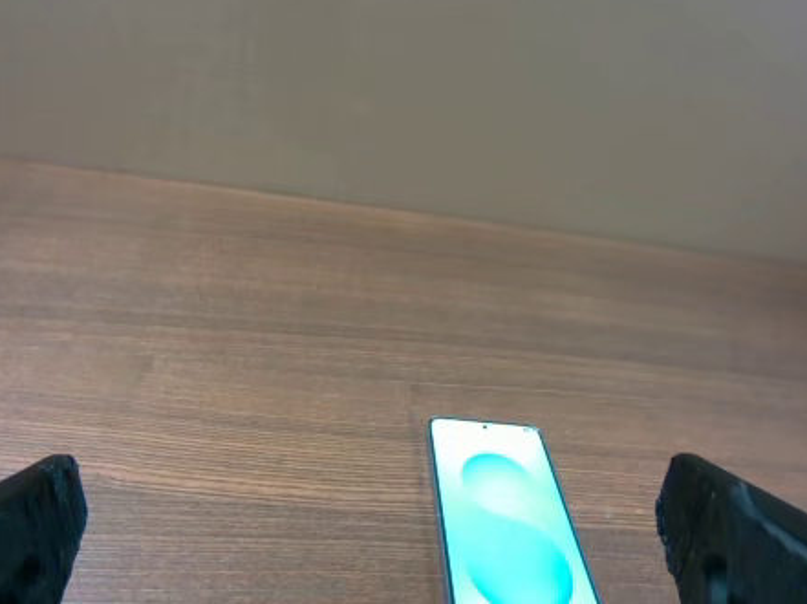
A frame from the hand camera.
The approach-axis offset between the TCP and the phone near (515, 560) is 0.120 meters.
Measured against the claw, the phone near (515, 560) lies right.
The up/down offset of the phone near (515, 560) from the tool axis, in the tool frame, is 0.170 meters down.
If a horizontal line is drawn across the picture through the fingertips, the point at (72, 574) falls below it.
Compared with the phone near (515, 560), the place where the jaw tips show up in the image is higher.
